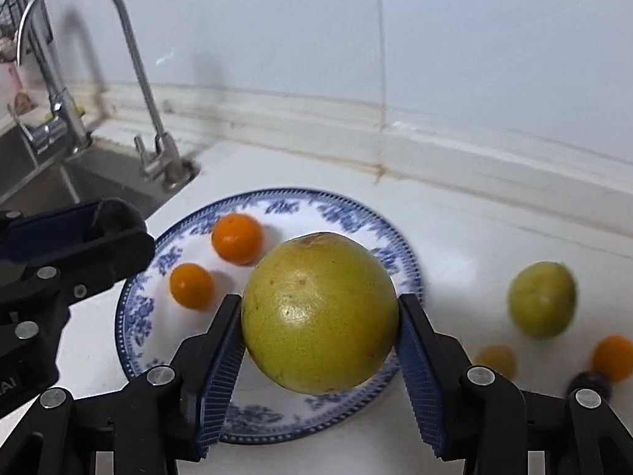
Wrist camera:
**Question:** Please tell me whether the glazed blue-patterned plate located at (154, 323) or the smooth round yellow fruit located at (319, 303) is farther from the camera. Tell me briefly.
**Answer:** The glazed blue-patterned plate, by depth.

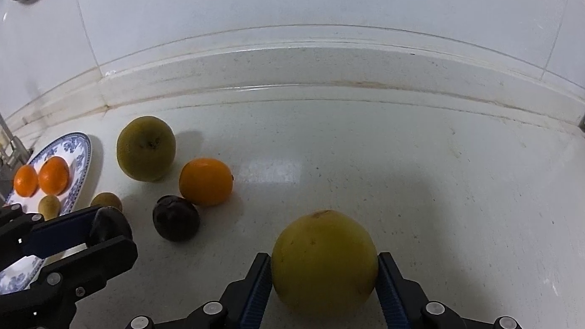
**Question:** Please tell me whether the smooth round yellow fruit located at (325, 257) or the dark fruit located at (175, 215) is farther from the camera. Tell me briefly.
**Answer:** The dark fruit, by depth.

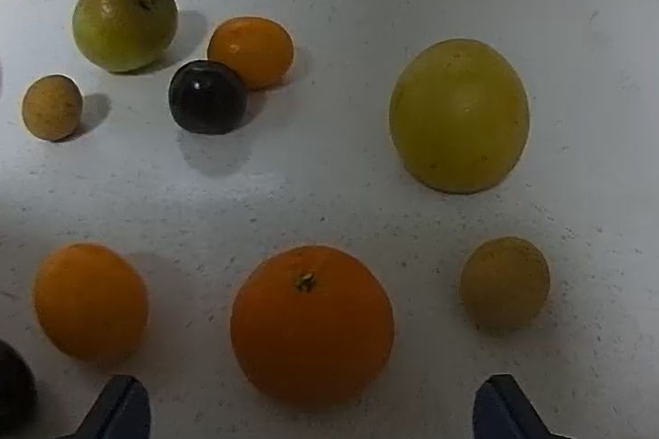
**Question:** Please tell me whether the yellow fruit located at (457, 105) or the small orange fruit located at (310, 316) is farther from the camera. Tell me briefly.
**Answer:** The yellow fruit, by depth.

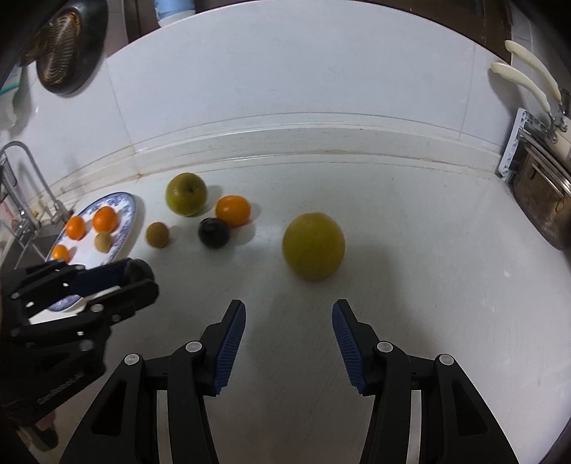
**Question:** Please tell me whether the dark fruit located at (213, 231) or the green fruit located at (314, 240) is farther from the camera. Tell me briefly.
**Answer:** The dark fruit, by depth.

